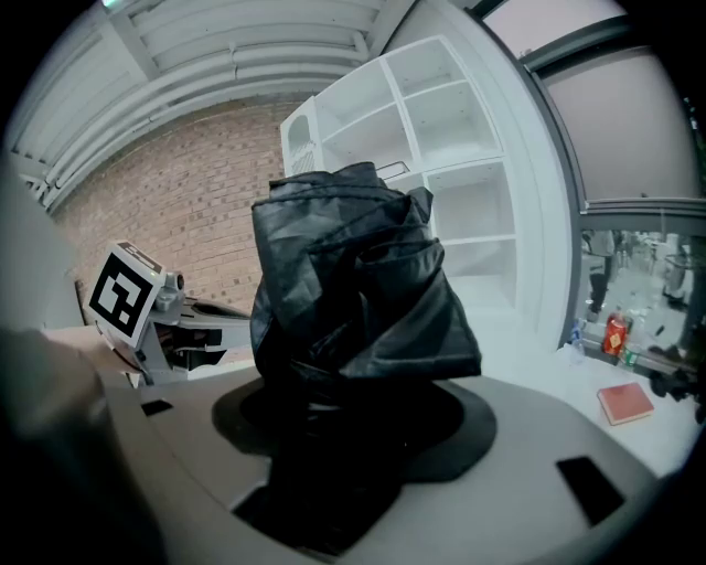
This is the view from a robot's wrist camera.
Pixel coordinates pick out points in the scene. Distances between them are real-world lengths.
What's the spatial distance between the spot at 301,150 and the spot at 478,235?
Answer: 95.1 centimetres.
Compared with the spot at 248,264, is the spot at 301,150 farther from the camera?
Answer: No.
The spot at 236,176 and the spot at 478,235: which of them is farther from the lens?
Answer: The spot at 236,176.
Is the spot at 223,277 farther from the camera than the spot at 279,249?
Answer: Yes.
